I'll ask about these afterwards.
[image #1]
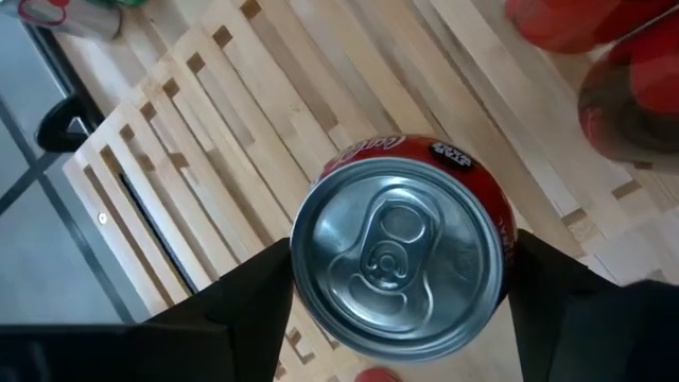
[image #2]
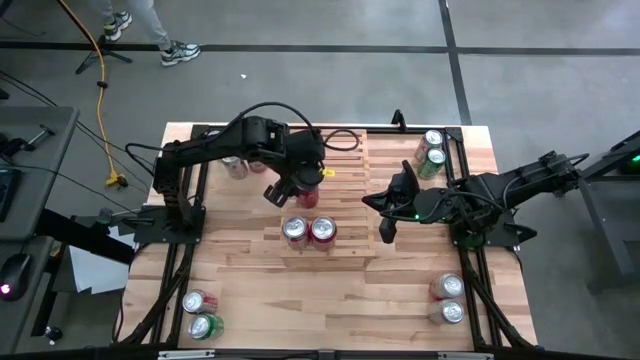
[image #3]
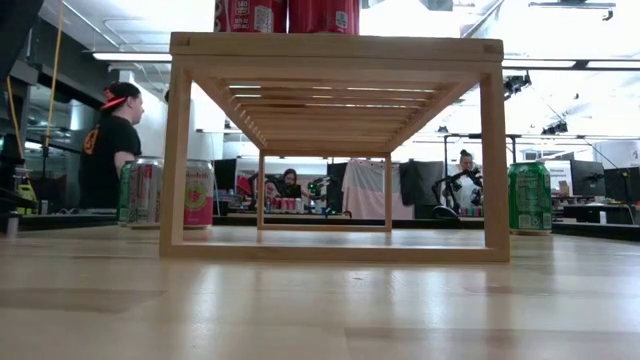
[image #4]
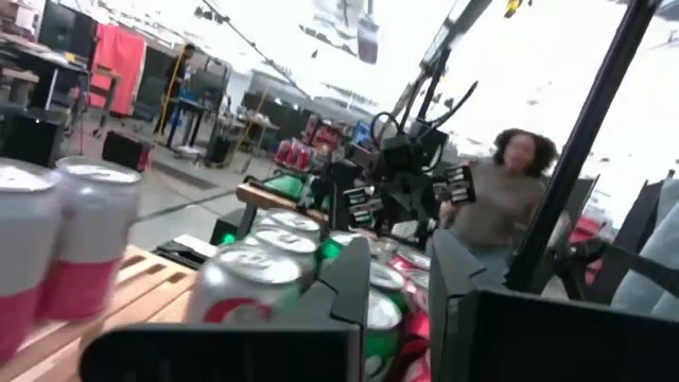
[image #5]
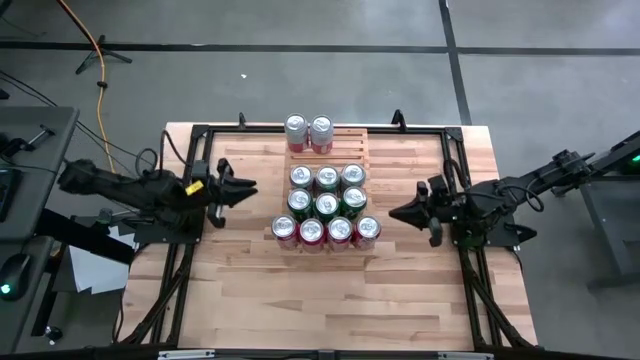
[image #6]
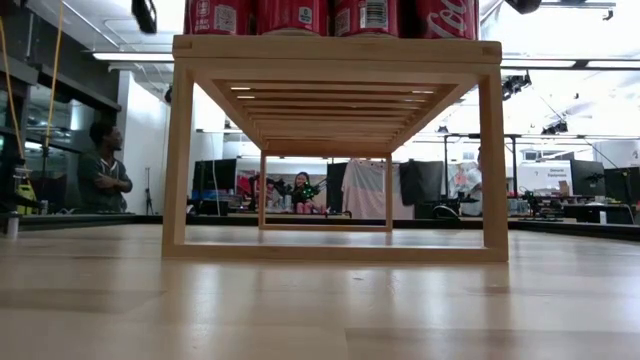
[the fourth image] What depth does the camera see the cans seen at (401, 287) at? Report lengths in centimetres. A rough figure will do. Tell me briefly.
Maybe 27 cm.

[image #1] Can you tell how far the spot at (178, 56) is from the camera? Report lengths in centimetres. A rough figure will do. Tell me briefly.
24 cm.

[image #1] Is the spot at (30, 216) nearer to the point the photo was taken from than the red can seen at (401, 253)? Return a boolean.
false

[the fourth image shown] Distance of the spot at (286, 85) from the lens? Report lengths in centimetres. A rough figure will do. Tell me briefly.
Roughly 538 cm from the viewpoint.

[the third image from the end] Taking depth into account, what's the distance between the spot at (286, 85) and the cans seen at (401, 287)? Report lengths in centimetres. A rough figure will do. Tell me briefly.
It comes to 548 cm.

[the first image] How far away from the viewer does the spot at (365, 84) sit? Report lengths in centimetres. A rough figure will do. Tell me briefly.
Estimated at 21 cm.

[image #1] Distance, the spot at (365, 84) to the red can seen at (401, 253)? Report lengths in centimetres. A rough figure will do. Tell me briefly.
Close to 14 cm.

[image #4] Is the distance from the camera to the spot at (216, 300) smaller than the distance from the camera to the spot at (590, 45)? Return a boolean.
true

